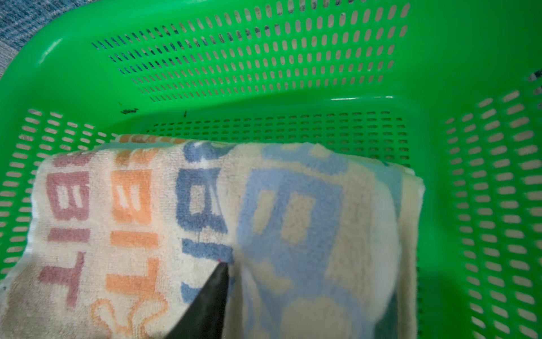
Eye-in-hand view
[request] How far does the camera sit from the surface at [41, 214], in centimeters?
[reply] 14.6
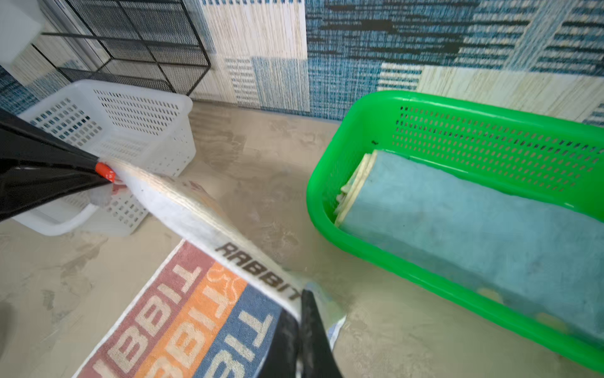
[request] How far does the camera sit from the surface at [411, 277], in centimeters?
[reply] 19.2
